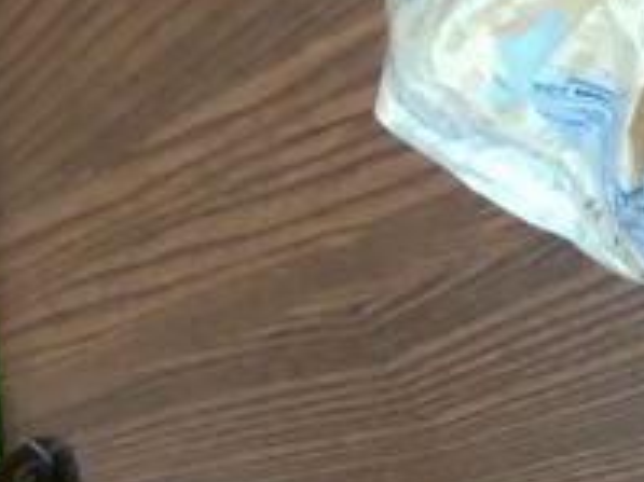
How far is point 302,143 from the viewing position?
1.009 feet

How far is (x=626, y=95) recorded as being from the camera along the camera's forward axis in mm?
165

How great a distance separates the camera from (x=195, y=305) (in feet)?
1.185

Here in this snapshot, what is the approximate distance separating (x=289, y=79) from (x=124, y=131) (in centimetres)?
7.5

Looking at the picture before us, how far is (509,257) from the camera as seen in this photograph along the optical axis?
10.92 inches

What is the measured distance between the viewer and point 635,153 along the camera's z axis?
0.566 ft

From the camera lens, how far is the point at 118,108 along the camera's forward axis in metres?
0.349

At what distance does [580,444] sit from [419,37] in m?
0.130

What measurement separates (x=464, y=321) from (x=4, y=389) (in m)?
0.227

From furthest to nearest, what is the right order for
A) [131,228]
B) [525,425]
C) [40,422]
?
1. [40,422]
2. [131,228]
3. [525,425]

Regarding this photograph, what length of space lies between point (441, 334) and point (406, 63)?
10.1 centimetres

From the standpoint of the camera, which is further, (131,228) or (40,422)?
(40,422)

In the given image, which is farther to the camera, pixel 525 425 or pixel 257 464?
pixel 257 464

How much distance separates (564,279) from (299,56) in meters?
0.097

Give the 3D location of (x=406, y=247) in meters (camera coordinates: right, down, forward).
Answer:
(0.025, 0.001, 0.298)

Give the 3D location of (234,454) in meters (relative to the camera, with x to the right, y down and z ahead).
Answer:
(-0.028, 0.071, 0.375)

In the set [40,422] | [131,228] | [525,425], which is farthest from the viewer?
[40,422]

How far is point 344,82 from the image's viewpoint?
0.952 feet

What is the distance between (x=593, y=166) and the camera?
0.213 metres

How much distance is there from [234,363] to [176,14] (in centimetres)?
11.6

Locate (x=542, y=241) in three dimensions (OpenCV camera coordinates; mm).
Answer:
(57, 0, 269)

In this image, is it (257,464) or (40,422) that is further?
(40,422)

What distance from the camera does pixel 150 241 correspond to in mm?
363
